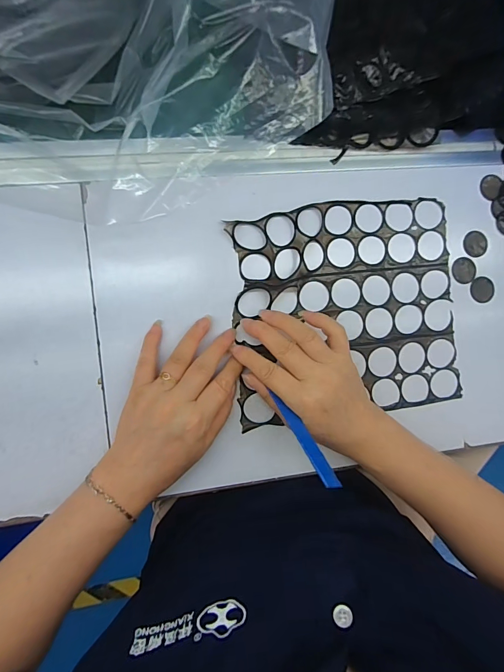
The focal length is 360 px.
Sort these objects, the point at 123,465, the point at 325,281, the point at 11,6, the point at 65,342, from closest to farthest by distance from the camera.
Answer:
1. the point at 11,6
2. the point at 123,465
3. the point at 65,342
4. the point at 325,281

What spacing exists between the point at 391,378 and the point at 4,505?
0.381m

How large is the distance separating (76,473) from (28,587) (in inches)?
3.37

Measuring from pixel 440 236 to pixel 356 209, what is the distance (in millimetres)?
95

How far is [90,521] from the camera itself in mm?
276

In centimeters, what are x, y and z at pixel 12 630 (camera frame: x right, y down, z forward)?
(-16.9, 20.7, 25.2)

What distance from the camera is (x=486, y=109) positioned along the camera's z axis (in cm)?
36.3

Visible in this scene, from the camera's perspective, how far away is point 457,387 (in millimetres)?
377

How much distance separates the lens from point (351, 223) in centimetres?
36.3

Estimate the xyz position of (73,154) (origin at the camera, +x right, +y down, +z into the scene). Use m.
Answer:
(-0.159, -0.162, 0.319)

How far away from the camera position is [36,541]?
277mm

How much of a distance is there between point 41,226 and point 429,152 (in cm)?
38.8

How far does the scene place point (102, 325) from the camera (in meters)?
0.332

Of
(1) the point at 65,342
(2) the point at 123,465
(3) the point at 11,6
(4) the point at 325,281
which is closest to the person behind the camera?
(3) the point at 11,6

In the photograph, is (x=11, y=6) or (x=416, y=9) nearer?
(x=11, y=6)

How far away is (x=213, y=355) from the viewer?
322mm

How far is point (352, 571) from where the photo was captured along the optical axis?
233mm

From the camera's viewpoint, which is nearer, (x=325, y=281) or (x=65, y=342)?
(x=65, y=342)

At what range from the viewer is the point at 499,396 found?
14.95 inches

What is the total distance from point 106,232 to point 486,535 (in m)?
0.419

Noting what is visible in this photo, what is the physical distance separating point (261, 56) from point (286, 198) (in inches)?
4.61

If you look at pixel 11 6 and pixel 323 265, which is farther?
pixel 323 265

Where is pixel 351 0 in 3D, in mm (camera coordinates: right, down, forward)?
(100, -338, 361)
